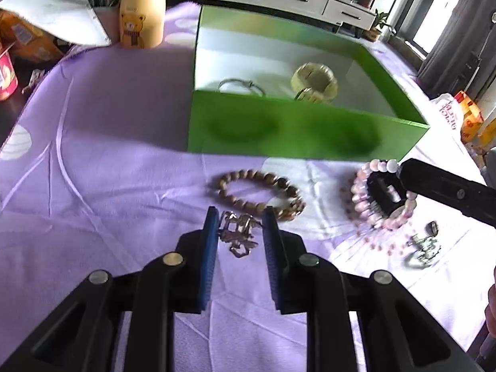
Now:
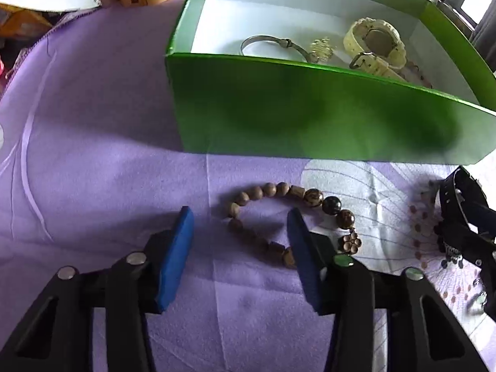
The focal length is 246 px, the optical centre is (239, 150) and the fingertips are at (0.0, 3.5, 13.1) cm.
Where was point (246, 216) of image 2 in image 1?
[229, 188]
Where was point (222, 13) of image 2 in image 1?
[203, 59]
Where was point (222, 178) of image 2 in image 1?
[212, 167]
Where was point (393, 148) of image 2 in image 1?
[325, 151]
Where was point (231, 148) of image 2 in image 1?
[217, 150]
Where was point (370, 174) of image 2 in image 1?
[309, 167]
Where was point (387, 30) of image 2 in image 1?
[323, 71]
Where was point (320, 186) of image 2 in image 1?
[275, 172]
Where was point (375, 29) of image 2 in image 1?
[315, 71]
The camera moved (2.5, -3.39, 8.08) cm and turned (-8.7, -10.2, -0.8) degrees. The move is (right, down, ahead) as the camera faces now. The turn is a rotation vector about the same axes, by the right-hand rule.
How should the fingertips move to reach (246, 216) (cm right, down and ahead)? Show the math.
In image 1: (229, 188)
Lens distortion: small
Corrected for the turn = (229, 188) rotated by (8.7, 10.2, 0.8) degrees = (273, 151)
Disparity in y = 151 - 216 = -65 px
Pixels from centre = 151 - 150 = 1 px
Depth = (focal length * move down - pixels from centre * move ahead) / disparity = (246 * (-3.39) - 1 * 8.08) / (-65) = (-833.94 - 8.08) / (-65) = -842.02 / (-65) = 13.0 cm
Right of the camera = (x - centre x) * depth / focal length = (246 - 239) * 13.0 / 246 = 0.4 cm
Down from the camera = (y - centre y) * depth / focal length = (216 - 150) * 13.0 / 246 = 3.5 cm
From the fingertips = (right, down, depth) - fingertips = (0.4, 3.5, 13.0) - (0.0, 3.5, 13.1) = (0.4, 0.0, -0.1) cm
Is that point where the fingertips would close? yes
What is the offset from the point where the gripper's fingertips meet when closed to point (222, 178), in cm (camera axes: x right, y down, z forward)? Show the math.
In image 1: (212, 167)
Lens distortion: small
Corrected for the turn = (212, 167) rotated by (8.7, 10.2, 0.8) degrees = (256, 129)
Disparity in y = 129 - 178 = -49 px
Pixels from centre = 129 - 150 = -21 px
Depth = (focal length * move down - pixels from centre * move ahead) / disparity = (246 * (-3.39) - (-21) * 8.08) / (-49) = (-833.94 - (-169.68)) / (-49) = -664.26 / (-49) = 13.6 cm
Right of the camera = (x - centre x) * depth / focal length = (222 - 239) * 13.6 / 246 = -0.9 cm
Down from the camera = (y - centre y) * depth / focal length = (178 - 150) * 13.6 / 246 = 1.5 cm
From the fingertips = (right, down, depth) - fingertips = (-0.9, 1.5, 13.6) - (0.0, 3.5, 13.1) = (-0.9, -2.0, 0.5) cm
Is that point where the fingertips would close? maybe
